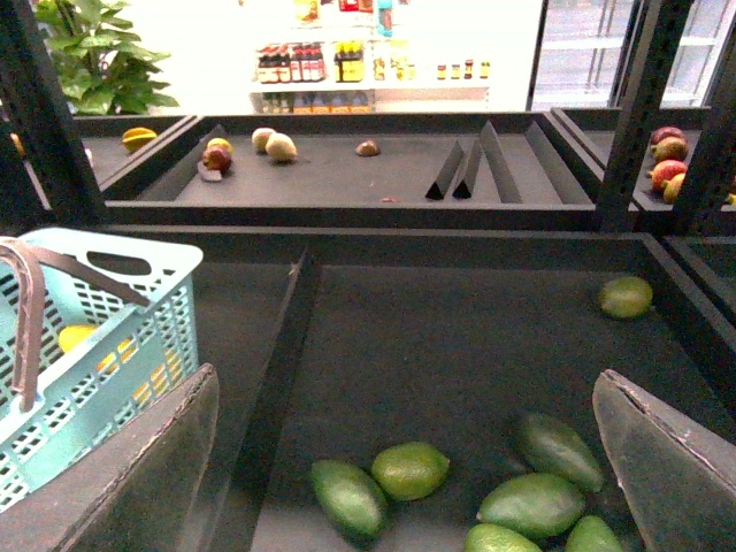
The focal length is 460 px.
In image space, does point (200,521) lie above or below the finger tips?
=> Below.
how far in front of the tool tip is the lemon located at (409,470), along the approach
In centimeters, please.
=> Approximately 24.2 cm.
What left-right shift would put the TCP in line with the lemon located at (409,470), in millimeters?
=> Right by 35 mm.
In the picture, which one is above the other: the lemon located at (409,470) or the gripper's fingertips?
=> The gripper's fingertips.
